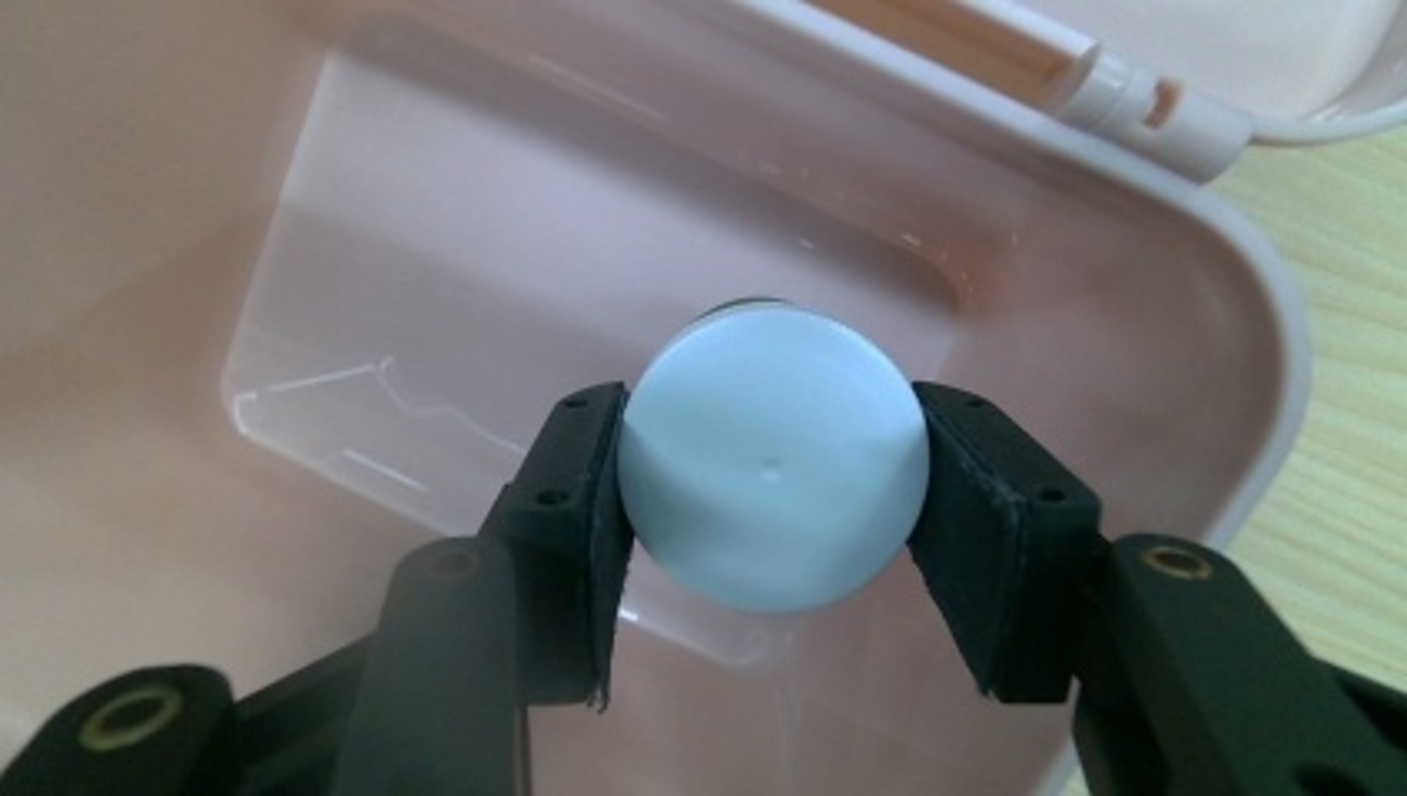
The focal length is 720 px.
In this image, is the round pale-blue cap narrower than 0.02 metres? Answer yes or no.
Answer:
No.
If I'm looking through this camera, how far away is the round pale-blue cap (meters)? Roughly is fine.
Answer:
0.09 metres.
